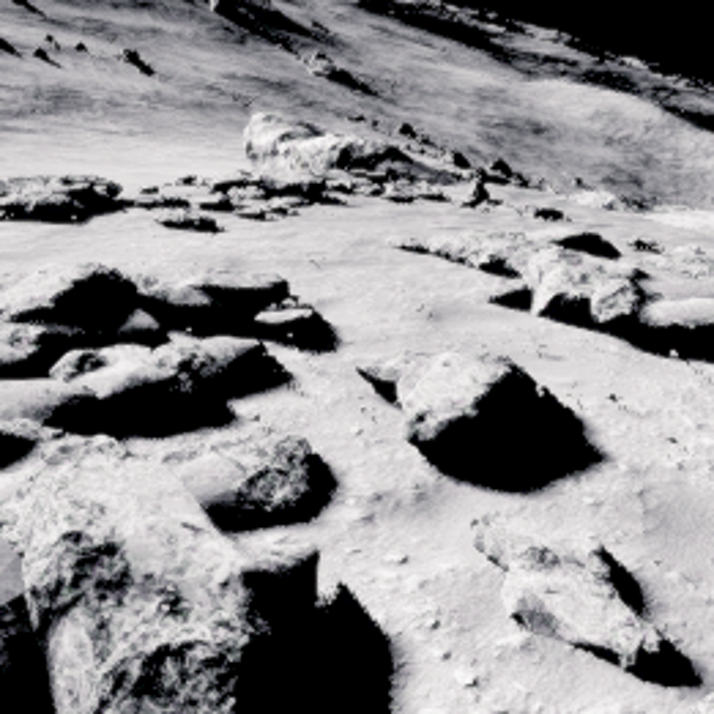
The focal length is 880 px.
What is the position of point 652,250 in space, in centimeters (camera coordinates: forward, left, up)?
(1600, -468, 187)

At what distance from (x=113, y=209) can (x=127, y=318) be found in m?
8.40

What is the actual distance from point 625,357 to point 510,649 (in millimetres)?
4353

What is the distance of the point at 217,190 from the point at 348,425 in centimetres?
1341

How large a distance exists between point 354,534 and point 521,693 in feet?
4.03

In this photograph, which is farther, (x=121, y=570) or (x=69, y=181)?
(x=69, y=181)

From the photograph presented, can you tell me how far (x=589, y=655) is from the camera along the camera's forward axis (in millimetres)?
3760

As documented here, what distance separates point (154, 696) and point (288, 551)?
3.05ft

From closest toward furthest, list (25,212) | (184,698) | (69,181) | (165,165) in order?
(184,698), (25,212), (69,181), (165,165)

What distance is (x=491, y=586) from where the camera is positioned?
417 cm

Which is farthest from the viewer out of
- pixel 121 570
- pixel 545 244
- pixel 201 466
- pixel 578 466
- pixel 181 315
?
pixel 545 244

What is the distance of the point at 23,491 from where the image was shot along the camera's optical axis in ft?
13.1

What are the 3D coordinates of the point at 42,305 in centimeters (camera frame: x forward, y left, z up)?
(659, 250, 41)

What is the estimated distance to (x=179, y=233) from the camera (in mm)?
12233

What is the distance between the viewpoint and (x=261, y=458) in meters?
4.93

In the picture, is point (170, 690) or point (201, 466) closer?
point (170, 690)

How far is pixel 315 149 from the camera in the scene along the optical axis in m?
31.6

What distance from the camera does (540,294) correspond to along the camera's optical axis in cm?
894

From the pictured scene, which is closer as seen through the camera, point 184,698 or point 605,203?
point 184,698

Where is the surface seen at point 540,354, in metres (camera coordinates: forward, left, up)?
(7.54, -1.37, 0.06)

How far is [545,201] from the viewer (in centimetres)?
2809

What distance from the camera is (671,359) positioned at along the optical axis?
781 cm

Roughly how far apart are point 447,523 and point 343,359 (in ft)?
8.99
